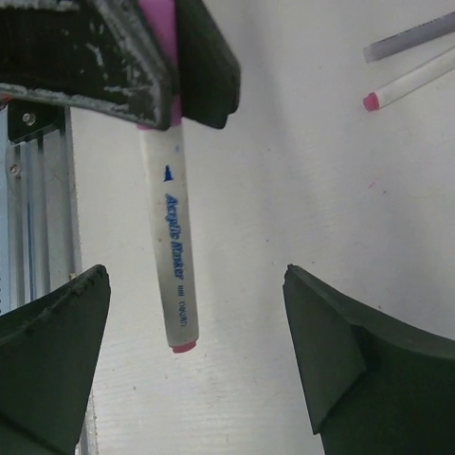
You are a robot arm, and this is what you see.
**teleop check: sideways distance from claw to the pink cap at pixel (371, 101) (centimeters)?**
12.1 cm right

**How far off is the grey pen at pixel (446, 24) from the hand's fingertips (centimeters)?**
25.1 cm

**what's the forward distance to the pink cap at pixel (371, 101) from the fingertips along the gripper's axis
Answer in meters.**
0.152 m

